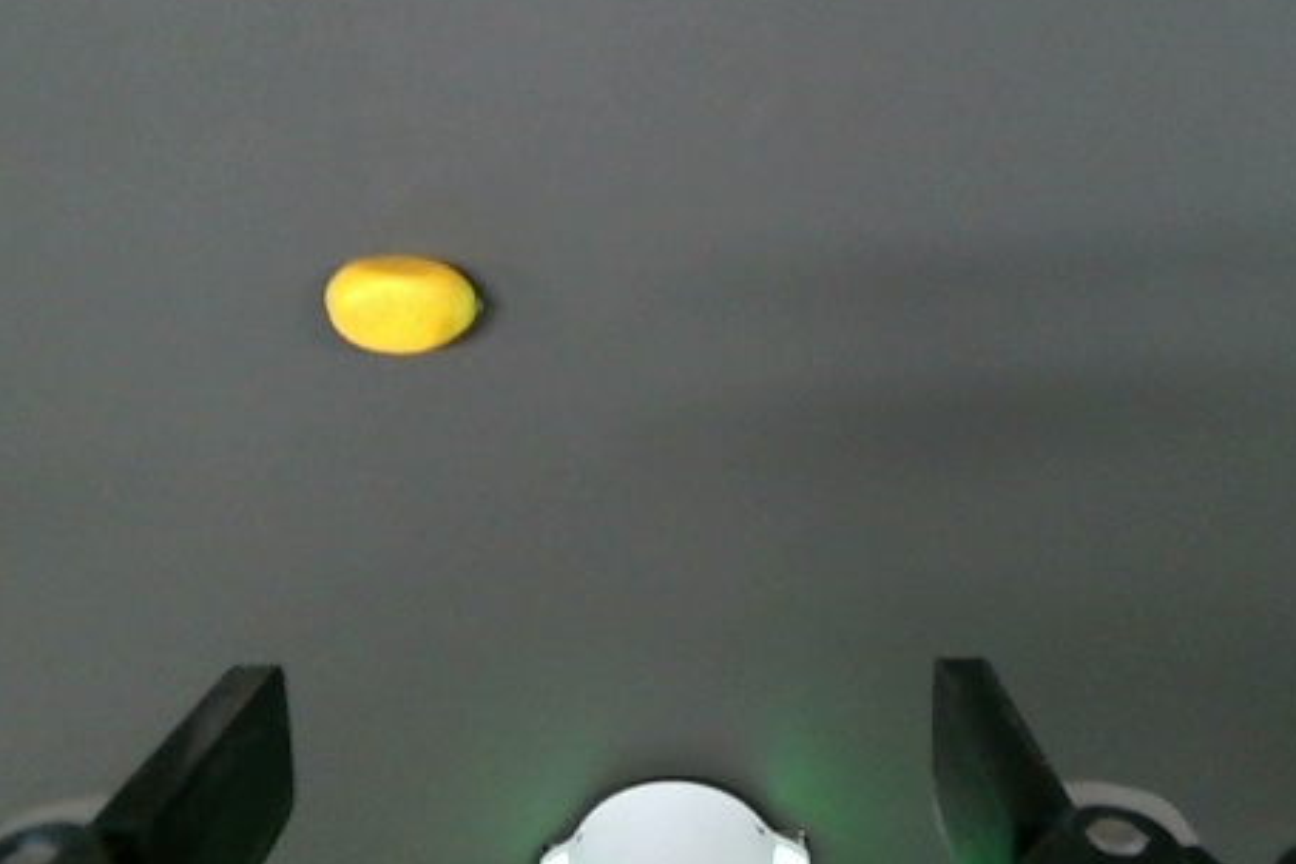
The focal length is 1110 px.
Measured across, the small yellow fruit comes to 55 millimetres.
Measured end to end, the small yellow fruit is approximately 85 millimetres.
